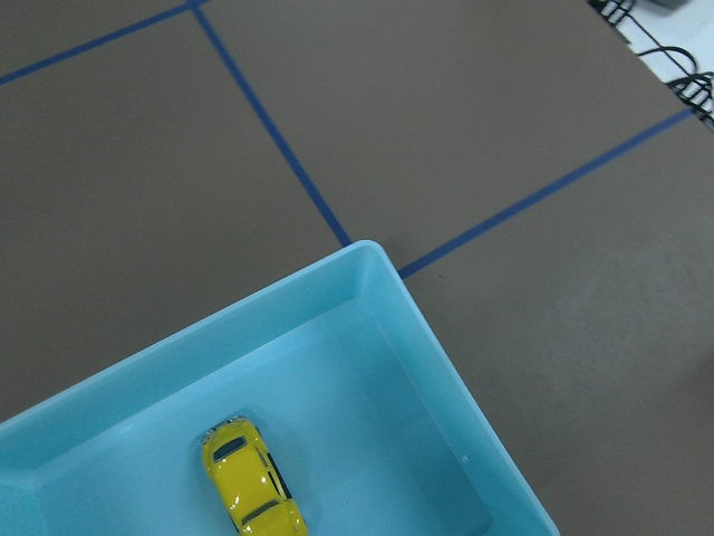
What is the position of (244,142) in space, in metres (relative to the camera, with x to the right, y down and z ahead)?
(-0.115, -0.127, 0.527)

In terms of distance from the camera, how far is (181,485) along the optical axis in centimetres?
41.0

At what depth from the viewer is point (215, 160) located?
518 mm

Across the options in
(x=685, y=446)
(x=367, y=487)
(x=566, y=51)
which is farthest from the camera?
(x=566, y=51)

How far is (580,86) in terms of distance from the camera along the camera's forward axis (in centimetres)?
57.5

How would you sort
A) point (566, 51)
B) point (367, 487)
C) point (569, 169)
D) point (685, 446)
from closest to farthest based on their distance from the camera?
point (367, 487), point (685, 446), point (569, 169), point (566, 51)

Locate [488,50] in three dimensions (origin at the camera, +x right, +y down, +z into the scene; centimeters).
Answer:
(14.9, -24.5, 58.6)

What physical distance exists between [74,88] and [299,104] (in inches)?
9.34

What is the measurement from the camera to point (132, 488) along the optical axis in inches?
16.03

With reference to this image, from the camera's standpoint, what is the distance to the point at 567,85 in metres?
0.574

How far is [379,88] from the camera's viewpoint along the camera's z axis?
559 millimetres

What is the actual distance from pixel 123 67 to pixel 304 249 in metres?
0.289

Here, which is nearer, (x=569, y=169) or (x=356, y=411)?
(x=356, y=411)

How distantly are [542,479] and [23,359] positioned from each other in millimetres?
453

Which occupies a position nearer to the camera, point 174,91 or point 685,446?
point 685,446

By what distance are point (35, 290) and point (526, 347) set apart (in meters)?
0.447

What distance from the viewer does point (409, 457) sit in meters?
0.427

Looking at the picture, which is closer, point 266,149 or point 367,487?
point 367,487

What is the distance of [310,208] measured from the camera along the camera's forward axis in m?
0.505

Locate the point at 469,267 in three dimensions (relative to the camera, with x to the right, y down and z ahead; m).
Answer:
(0.107, 0.001, 0.494)

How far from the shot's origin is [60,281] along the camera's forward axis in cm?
46.6

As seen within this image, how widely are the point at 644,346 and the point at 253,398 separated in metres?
0.357

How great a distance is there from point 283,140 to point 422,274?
0.199 m
